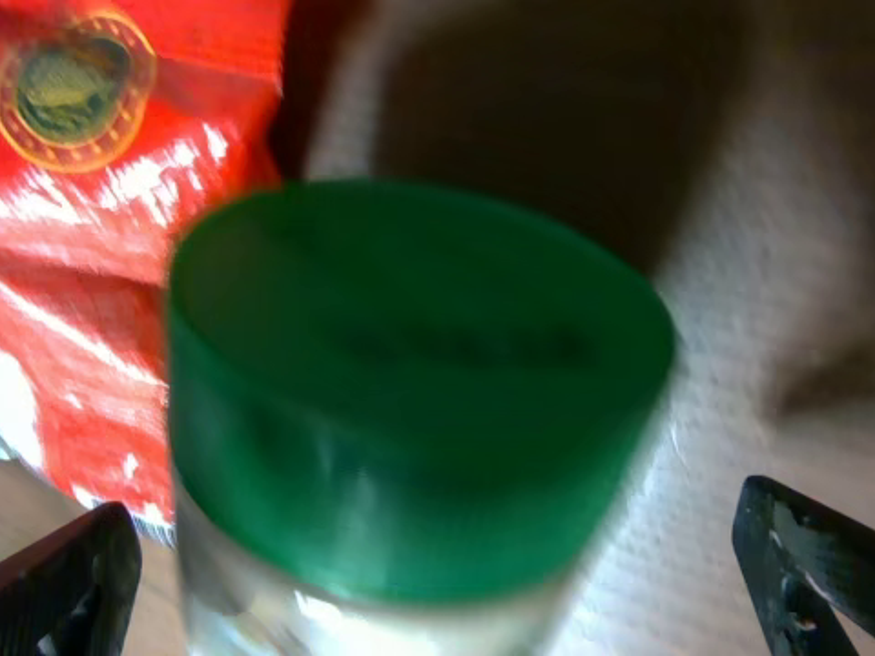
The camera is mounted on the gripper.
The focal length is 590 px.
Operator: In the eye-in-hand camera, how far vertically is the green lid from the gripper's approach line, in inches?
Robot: Estimate: 1.5 inches up.
